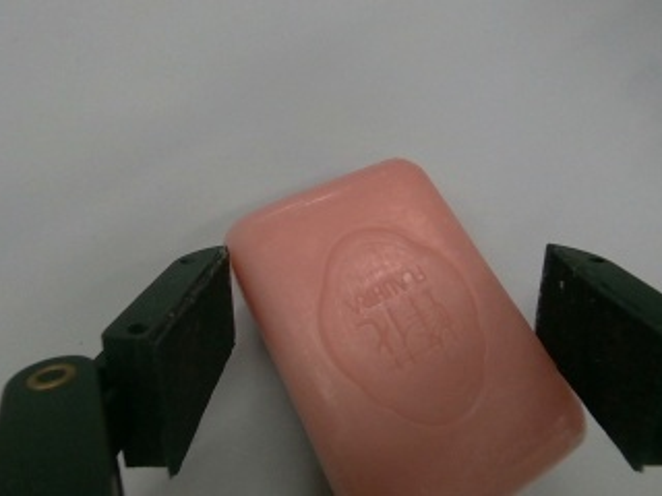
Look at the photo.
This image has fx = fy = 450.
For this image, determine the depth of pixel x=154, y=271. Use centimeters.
Pixel x=154, y=271 appears at a camera distance of 12.3 centimeters.
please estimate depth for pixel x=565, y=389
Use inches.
Seen from the camera, pixel x=565, y=389 lies at a depth of 3.1 inches.
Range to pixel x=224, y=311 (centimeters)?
In camera coordinates, pixel x=224, y=311 has a depth of 8.8 centimeters.
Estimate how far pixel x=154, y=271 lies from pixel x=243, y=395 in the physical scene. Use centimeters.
Between pixel x=243, y=395 and pixel x=154, y=271, the distance is 4.2 centimeters.
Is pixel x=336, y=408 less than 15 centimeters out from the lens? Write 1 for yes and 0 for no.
1
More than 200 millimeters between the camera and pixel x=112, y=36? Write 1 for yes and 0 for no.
0
